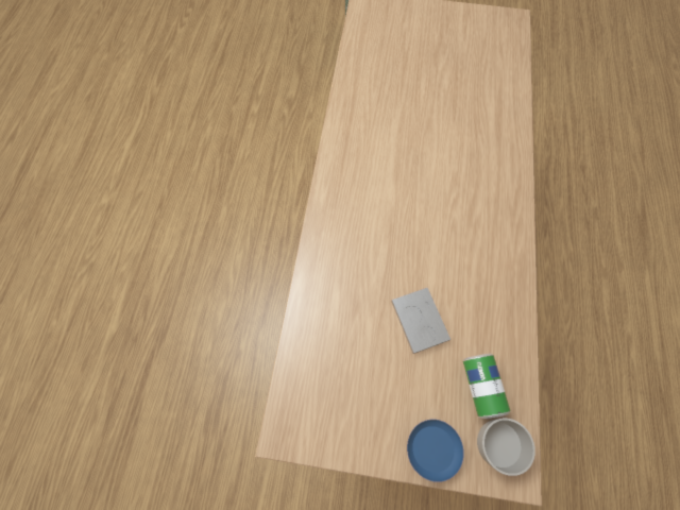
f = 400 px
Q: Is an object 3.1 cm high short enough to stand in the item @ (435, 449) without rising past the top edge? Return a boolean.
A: false
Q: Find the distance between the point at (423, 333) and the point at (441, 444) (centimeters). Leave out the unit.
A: 23.0
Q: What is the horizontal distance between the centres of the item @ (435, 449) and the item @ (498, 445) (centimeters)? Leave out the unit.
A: 14.0
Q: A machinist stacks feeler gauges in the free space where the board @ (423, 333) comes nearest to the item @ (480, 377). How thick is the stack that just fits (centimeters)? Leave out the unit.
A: 4.9
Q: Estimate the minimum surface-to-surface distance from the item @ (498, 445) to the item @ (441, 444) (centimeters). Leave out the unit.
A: 3.3
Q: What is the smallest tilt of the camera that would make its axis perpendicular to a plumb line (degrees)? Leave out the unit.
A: 69
